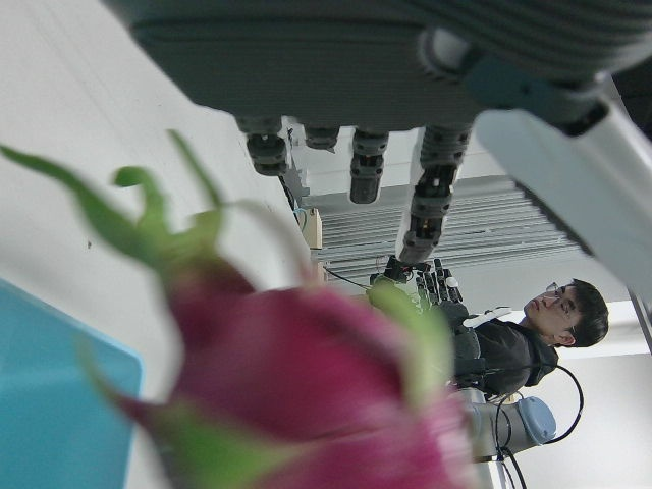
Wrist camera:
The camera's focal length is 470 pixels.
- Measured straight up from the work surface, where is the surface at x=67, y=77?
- Its height is 0.0 inches.
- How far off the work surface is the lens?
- The camera is at 10.4 inches.
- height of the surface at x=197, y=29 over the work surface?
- Its height is 9.3 inches.
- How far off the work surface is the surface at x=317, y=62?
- It's 10.0 inches up.
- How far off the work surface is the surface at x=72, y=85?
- Its height is 0.0 inches.
